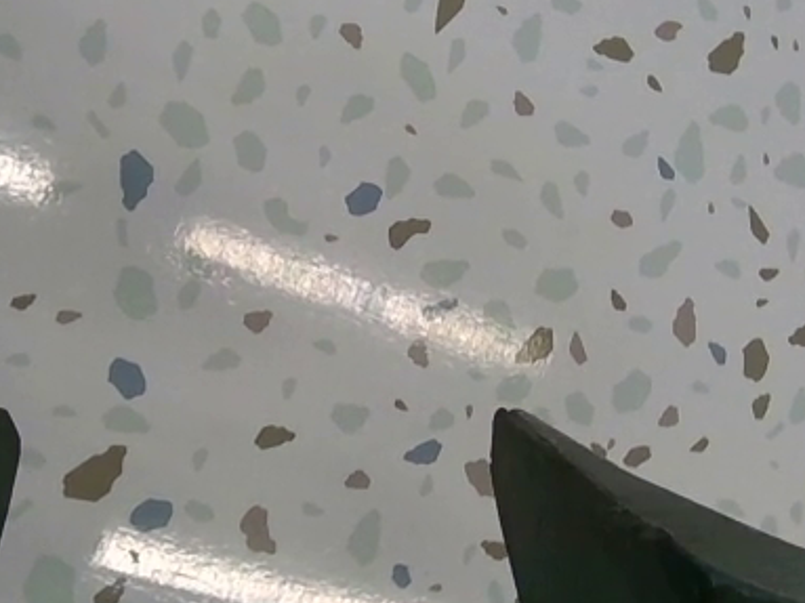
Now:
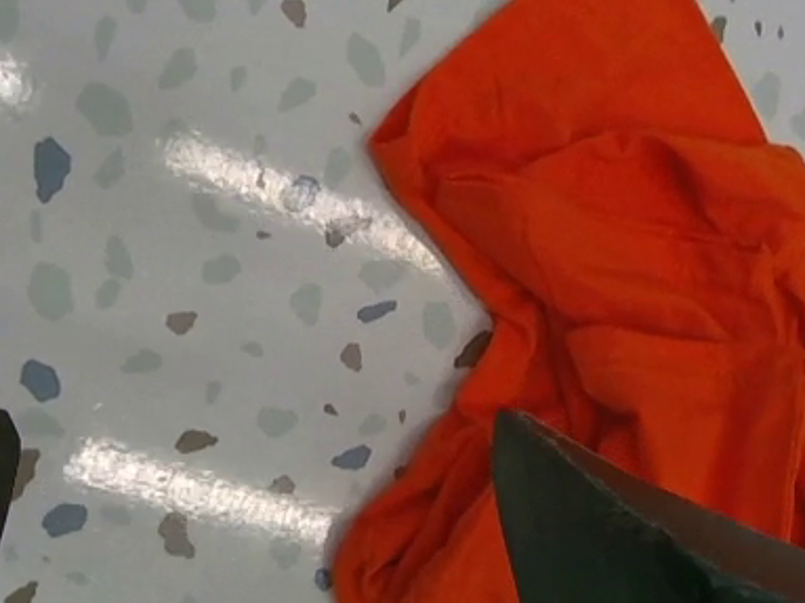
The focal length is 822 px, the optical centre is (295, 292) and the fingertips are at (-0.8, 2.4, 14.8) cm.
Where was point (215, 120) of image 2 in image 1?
[284, 132]
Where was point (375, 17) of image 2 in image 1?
[424, 38]
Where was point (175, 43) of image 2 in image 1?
[245, 64]
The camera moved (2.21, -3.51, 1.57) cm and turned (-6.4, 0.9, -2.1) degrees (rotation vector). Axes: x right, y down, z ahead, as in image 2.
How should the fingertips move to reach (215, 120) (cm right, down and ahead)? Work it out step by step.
Match in image 1: (284, 132)
Lens distortion: small
Corrected for the turn = (284, 132) rotated by (6.4, -0.9, 2.1) degrees = (278, 34)
Shift in y = 34 - 120 = -86 px
Pixels from centre = 34 - 292 = -258 px
Depth = (focal length * move down - pixels from centre * move ahead) / shift = (822 * (-3.51) - (-258) * 1.57) / (-86) = (-2885.22 - (-405.06)) / (-86) = -2480.16 / (-86) = 28.8 cm
Right of the camera = (x - centre x) * depth / focal length = (215 - 295) * 28.8 / 822 = -2.8 cm
Down from the camera = (y - centre y) * depth / focal length = (120 - 292) * 28.8 / 822 = -6.0 cm
From the fingertips = (right, down, depth) - fingertips = (-2.8, -6.0, 28.8) - (-0.8, 2.4, 14.8) = (-2.0, -8.4, 14.0) cm
Would closing now pinch that exact spot? no
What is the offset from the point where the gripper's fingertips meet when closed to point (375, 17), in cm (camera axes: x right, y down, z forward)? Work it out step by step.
Match in image 1: (424, 38)
Lens distortion: small
Corrected for the turn = (424, 38) rotated by (6.4, -0.9, 2.1) degrees = (427, -61)
Shift in y = -61 - 17 = -78 px
Pixels from centre = -61 - 292 = -353 px
Depth = (focal length * move down - pixels from centre * move ahead) / shift = (822 * (-3.51) - (-353) * 1.57) / (-78) = (-2885.22 - (-554.21)) / (-78) = -2331.01 / (-78) = 29.9 cm
Right of the camera = (x - centre x) * depth / focal length = (375 - 295) * 29.9 / 822 = 2.9 cm
Down from the camera = (y - centre y) * depth / focal length = (17 - 292) * 29.9 / 822 = -10.0 cm
From the fingertips = (right, down, depth) - fingertips = (2.9, -10.0, 29.9) - (-0.8, 2.4, 14.8) = (3.7, -12.4, 15.1) cm
Would closing now pinch that exact spot? no
